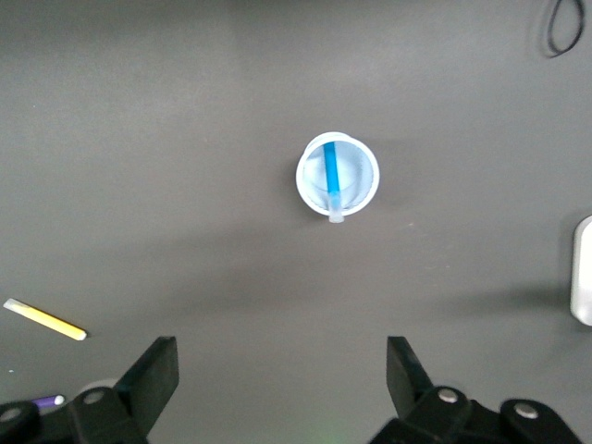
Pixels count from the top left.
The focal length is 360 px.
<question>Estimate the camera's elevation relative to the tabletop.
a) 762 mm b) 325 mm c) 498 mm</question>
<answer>c</answer>
